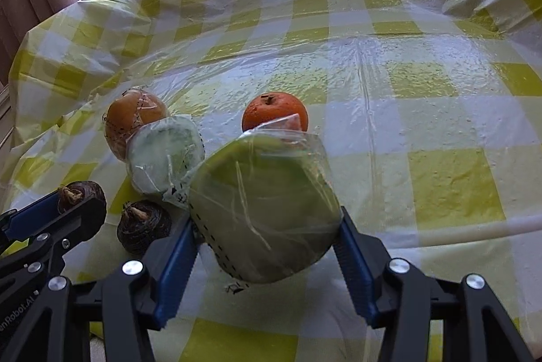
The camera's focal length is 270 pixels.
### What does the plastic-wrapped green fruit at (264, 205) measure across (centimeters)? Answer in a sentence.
The span of the plastic-wrapped green fruit at (264, 205) from edge to edge is 5.3 centimeters.

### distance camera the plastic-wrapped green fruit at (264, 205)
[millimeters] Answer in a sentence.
The estimated depth of the plastic-wrapped green fruit at (264, 205) from the camera is 99 millimeters.

